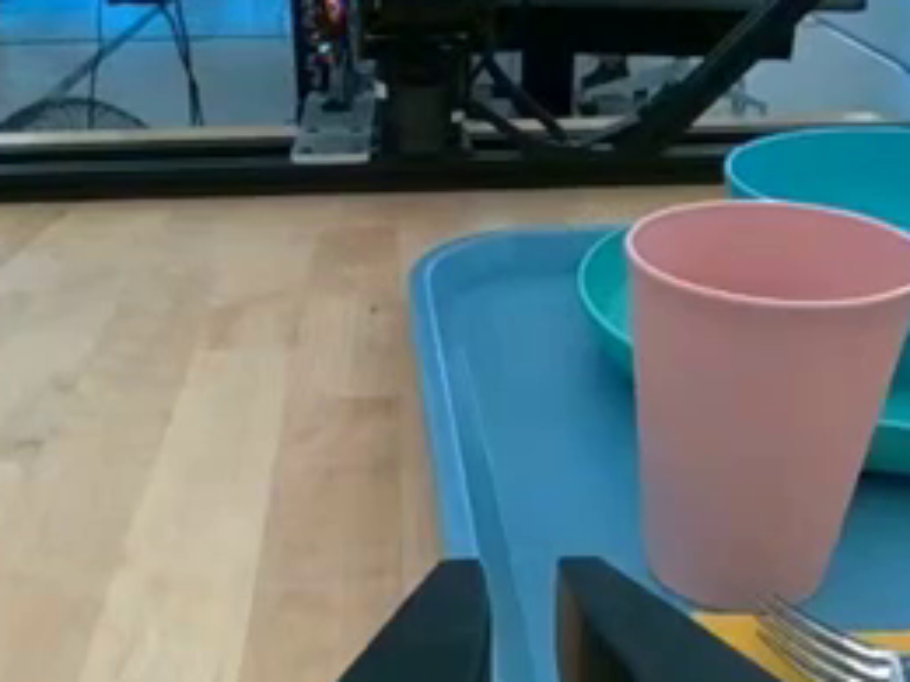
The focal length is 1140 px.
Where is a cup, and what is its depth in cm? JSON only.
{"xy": [796, 396], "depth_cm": 30.7}
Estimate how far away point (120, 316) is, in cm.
57.4
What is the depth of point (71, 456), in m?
0.452
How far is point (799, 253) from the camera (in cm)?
34.6
